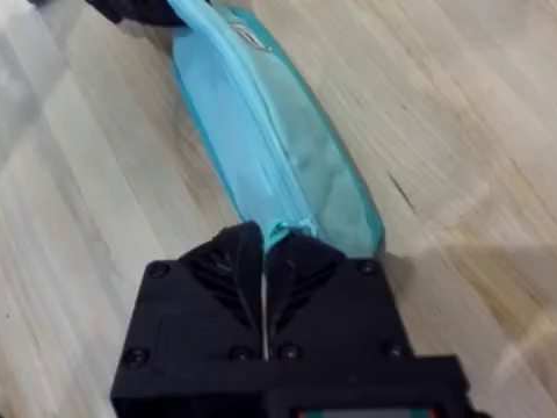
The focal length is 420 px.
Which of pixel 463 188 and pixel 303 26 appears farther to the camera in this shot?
pixel 303 26

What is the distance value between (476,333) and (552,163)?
4.52 inches

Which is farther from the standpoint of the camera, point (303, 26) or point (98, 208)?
point (98, 208)

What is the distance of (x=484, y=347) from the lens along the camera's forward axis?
10.61 inches

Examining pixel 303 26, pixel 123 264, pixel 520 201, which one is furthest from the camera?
pixel 123 264

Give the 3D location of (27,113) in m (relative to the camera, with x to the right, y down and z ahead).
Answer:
(-0.246, -0.094, 0.403)

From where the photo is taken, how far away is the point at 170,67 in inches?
14.01

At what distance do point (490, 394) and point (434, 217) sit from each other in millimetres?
112

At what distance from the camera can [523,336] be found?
264 millimetres

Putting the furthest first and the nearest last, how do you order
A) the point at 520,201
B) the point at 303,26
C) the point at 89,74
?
the point at 89,74 → the point at 303,26 → the point at 520,201

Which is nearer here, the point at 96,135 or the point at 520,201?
the point at 520,201

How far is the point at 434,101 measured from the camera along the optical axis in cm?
28.9

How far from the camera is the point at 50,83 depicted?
1.303ft

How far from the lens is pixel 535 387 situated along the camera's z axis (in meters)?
0.260

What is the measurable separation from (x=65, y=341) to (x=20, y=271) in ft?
0.276

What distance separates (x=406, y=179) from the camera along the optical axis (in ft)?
0.954

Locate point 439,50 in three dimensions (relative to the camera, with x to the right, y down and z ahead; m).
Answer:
(0.108, -0.107, 0.290)

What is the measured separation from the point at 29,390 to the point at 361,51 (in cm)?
40.6

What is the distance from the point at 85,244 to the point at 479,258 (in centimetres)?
31.4

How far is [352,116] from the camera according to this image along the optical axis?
30.5 centimetres

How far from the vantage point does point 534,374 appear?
26.0cm

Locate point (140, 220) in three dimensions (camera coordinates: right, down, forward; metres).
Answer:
(-0.116, 0.009, 0.354)

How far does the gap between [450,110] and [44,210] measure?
35.4 cm
